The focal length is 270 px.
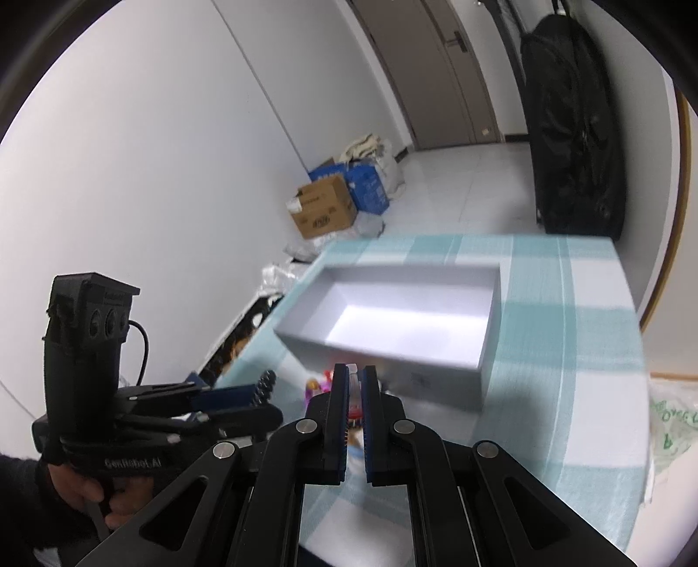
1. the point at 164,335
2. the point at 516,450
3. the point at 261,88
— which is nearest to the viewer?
the point at 516,450

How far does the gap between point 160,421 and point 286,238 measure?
126.4 cm

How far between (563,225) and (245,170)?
1.203m

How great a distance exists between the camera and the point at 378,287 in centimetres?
27.4

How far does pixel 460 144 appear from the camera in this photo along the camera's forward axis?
200.9cm

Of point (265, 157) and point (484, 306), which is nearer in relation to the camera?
point (484, 306)

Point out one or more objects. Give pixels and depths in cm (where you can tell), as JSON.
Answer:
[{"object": "plastic bag", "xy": [672, 428]}, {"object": "box", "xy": [406, 323], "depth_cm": 26.7}]

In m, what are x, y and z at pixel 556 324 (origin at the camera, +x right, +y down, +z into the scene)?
(0.179, 0.019, 0.191)

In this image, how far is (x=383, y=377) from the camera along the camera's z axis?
0.638 feet

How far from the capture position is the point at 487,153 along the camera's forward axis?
1.690 m

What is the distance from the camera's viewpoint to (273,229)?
122.0 cm

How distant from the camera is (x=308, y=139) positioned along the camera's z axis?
1318 millimetres

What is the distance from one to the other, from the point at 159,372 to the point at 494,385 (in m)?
1.107

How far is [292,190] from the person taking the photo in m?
1.277

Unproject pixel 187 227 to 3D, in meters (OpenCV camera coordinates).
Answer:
(-0.660, -0.299, 0.884)

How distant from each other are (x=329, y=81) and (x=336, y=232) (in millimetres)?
1197

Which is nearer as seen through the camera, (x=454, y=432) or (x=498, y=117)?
(x=454, y=432)

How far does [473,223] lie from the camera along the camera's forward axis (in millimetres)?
1090
